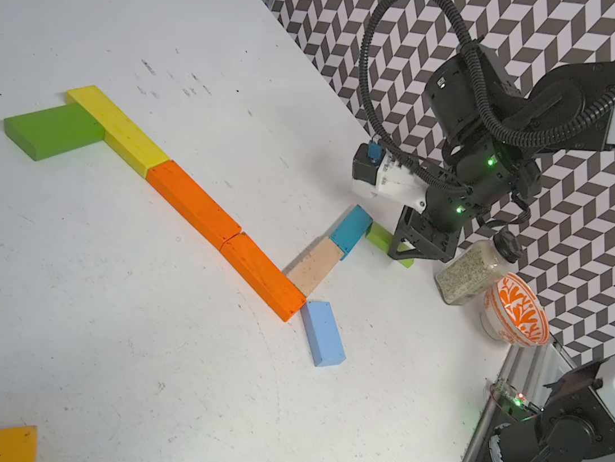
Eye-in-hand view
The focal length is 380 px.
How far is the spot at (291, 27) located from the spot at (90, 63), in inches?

approx. 17.5 in

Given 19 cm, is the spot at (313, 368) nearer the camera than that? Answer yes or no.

no

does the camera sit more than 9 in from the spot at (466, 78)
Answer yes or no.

yes

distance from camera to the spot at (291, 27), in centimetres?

approx. 77.9 cm

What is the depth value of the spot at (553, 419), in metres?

approx. 0.315 m

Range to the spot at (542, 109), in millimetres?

approx. 314 mm

